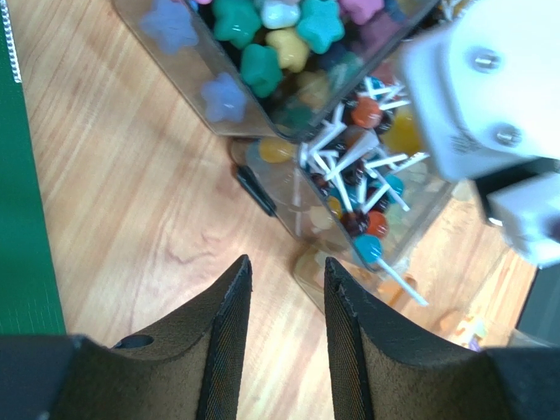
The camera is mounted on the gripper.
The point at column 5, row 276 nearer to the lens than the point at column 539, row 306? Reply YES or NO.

YES

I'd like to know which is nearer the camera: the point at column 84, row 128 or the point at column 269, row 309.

the point at column 84, row 128

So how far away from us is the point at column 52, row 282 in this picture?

16.6 centimeters

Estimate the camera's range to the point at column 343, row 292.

10.8 centimeters

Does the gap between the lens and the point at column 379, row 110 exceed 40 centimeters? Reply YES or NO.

NO

